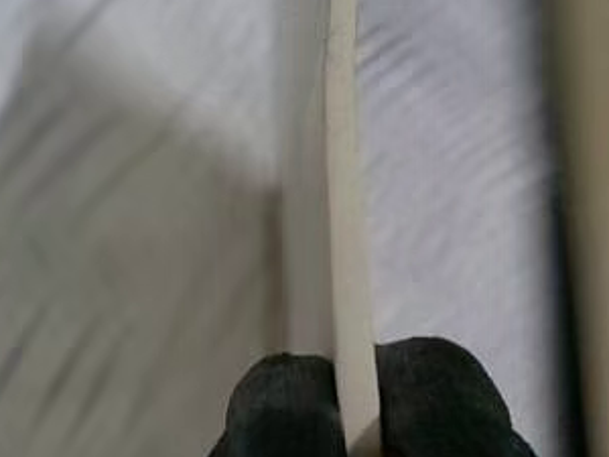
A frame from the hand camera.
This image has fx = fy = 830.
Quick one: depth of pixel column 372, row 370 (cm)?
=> The depth is 7.8 centimetres.
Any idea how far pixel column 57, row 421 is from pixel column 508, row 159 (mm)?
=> Around 304 millimetres.
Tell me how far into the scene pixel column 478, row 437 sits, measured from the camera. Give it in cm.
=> Roughly 6.8 centimetres from the viewpoint.
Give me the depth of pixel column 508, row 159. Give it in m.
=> About 0.451 metres.
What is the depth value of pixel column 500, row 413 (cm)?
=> Pixel column 500, row 413 sits about 7.3 centimetres away.
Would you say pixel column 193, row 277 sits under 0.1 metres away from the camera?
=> nope
